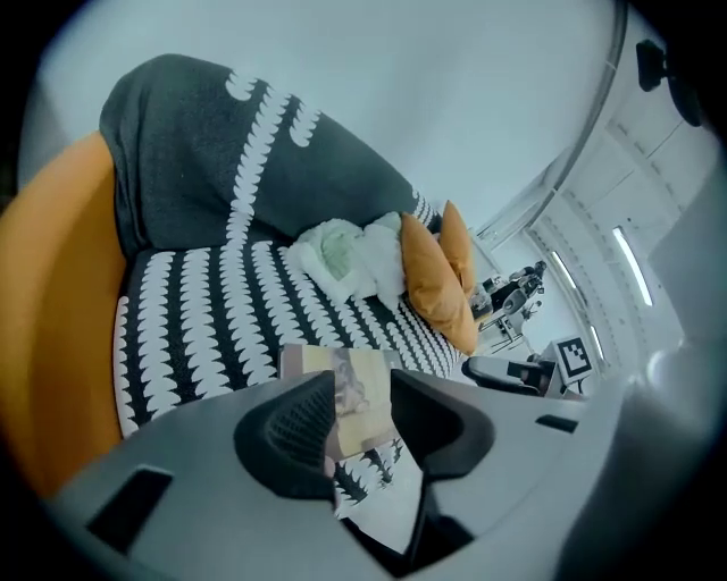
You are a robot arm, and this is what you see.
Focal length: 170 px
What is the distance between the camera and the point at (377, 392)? 271 mm
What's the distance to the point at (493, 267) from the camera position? 1415 mm
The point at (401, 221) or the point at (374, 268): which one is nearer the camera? the point at (374, 268)
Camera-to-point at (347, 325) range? 364 mm
